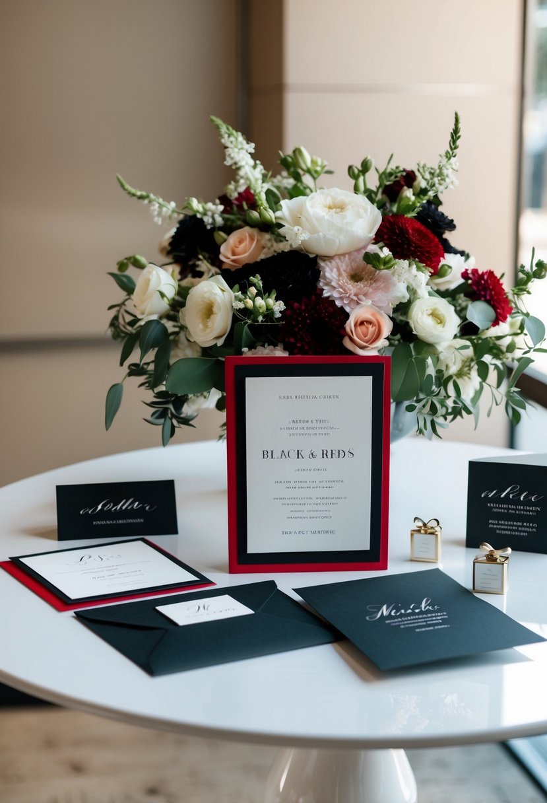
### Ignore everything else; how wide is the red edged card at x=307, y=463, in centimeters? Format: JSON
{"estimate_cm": 13}

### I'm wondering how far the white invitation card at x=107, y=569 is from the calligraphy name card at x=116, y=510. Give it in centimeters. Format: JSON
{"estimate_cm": 9}

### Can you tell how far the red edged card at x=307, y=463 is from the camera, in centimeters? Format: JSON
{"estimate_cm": 103}

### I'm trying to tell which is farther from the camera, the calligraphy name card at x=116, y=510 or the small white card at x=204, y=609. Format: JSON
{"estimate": "calligraphy name card"}

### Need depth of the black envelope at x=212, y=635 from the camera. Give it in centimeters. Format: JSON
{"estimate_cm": 92}

